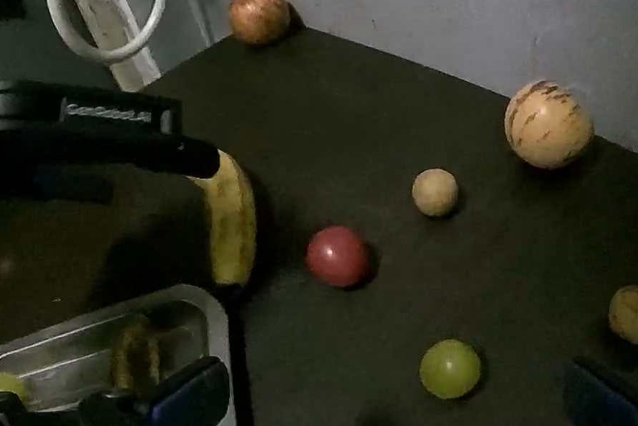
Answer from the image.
Is the breadth of the grape at 449,369 smaller than 5 cm?
yes

Tell me the distance from the viewpoint to the tray at 202,313. Answer in a sentence.
I'd say 28.0 cm.

how far is the grape at 449,369 from the tray at 202,313 in real life
Answer in a sentence.
They're about 14.0 cm apart.

